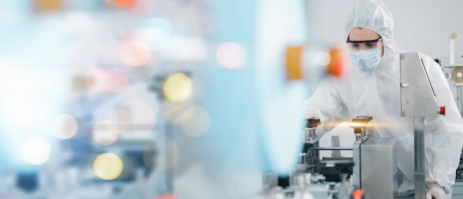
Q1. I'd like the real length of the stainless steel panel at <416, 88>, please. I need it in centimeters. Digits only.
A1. 23

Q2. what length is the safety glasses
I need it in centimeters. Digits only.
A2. 15

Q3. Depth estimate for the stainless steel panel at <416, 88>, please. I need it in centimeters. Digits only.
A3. 185

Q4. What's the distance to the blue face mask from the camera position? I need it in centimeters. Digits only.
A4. 234

